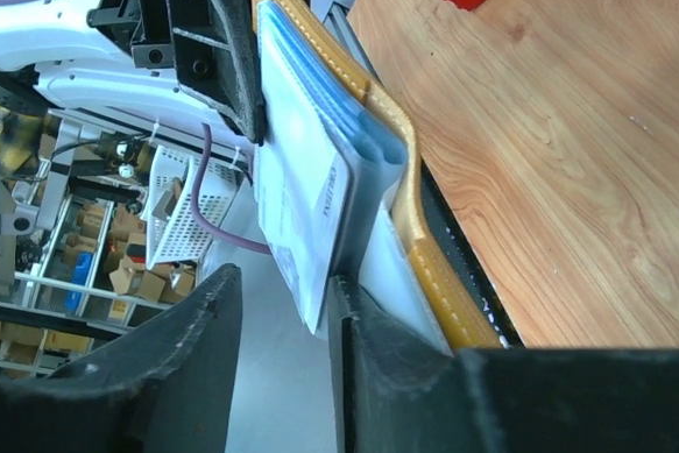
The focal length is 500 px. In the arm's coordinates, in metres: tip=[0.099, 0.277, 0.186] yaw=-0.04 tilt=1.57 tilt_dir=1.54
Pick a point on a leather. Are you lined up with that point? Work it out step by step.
Leather: at (467, 331)
Spot straight below the gripper: (304, 281)
Gap right in the picture: about 0.054 m
Gap up in the picture: about -0.038 m
Picture right, in the arm's axes = (cos(yaw), sin(yaw)) = (cos(-0.04), sin(-0.04)) = (0.999, -0.040)
Picture up, in the arm's axes = (-sin(yaw), cos(yaw)) = (0.040, 0.999)
Move = gap right * picture right + gap up * picture up = 0.054 * (0.999, -0.040) + (-0.038) * (0.040, 0.999) = (0.052, -0.040) m
Goal = tip + move = (0.099, 0.277) + (0.052, -0.040) = (0.151, 0.237) m
Length of the move = sqrt(0.052^2 + (-0.040)^2) = 0.066 m
Lined up (within 0.02 m)? 0.066 >= 0.02, so no
